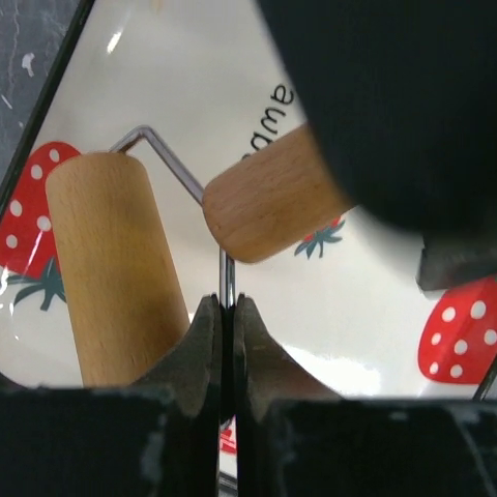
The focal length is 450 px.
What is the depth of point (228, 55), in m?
0.223
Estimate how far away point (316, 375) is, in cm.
24.5
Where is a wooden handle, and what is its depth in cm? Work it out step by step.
Location: (127, 311)
Edge pixels: (63, 278), (170, 257)
Size in pixels = √((170 - 63)² + (278 - 257)²) = 109 px
True size ≈ 3.6 cm
Distance from the camera = focal length × true size / size in pixels = 450 × 3.6 / 109 = 14.9 cm
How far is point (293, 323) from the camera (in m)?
0.241
